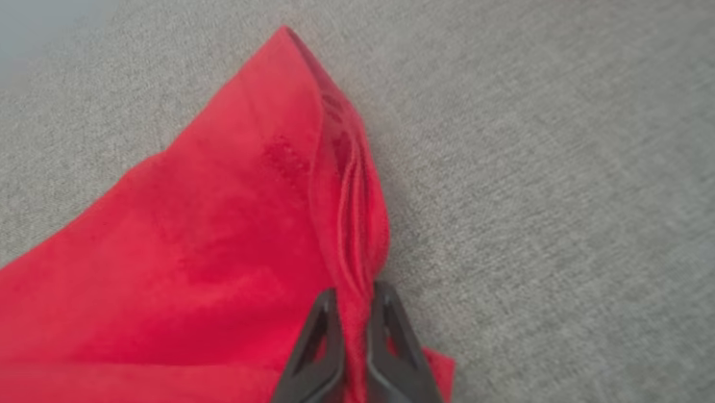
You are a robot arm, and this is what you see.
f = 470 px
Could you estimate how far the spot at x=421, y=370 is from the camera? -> about 7.6 centimetres
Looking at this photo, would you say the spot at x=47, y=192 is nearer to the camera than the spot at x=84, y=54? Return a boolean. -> true
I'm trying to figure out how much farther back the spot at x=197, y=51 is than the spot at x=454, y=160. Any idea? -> about 7.5 centimetres
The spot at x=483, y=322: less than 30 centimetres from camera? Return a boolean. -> true
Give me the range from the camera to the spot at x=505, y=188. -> about 12.0 centimetres
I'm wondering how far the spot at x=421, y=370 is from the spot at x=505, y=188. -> about 6.0 centimetres
